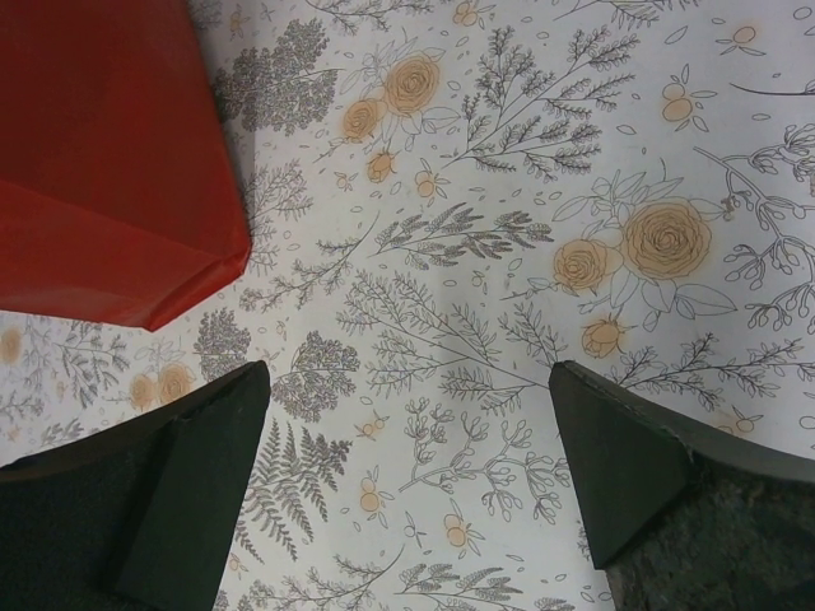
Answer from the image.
* **the bag at pixel column 122, row 222 forward offset from the fingertips along the tool axis (mm):** 137
* **the bag at pixel column 122, row 222 horizontal side vs hand:** left
